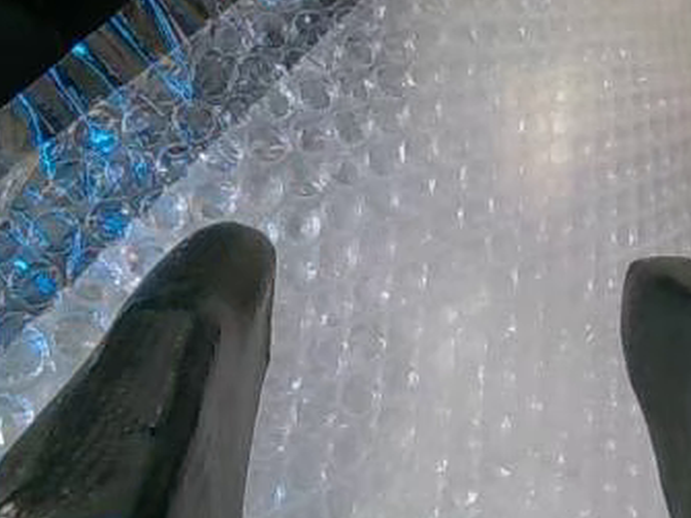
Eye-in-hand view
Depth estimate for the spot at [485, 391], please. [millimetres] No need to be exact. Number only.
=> 180
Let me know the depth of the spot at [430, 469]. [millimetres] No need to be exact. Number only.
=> 172
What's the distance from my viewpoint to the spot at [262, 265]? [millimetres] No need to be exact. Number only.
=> 94
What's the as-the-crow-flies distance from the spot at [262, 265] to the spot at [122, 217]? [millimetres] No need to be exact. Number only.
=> 50
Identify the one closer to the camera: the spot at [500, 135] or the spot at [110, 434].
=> spot at [110, 434]
